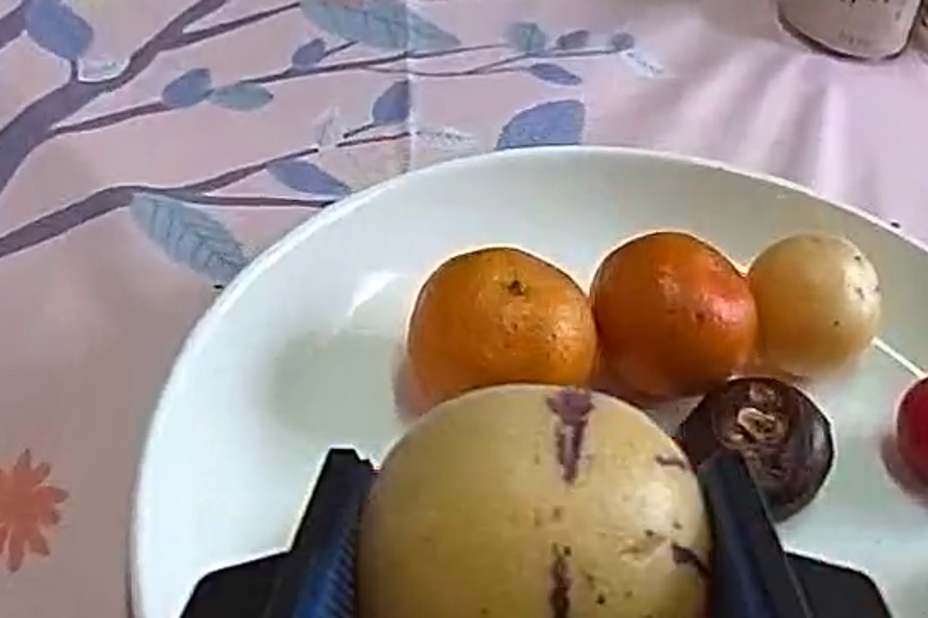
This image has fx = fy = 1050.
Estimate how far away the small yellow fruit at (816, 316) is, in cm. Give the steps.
Actual span ≈ 4.1 cm
Opposite edges: (810, 232), (821, 379)
Span in the image = √((821 − 810)² + (379 − 232)²) = 147 px
Distance from the camera = focal length × actual span ÷ span in the image = 1050 × 4.1 ÷ 147 = 29.3 cm
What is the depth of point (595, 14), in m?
0.47
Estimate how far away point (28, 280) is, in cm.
28.6
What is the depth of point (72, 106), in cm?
35.3
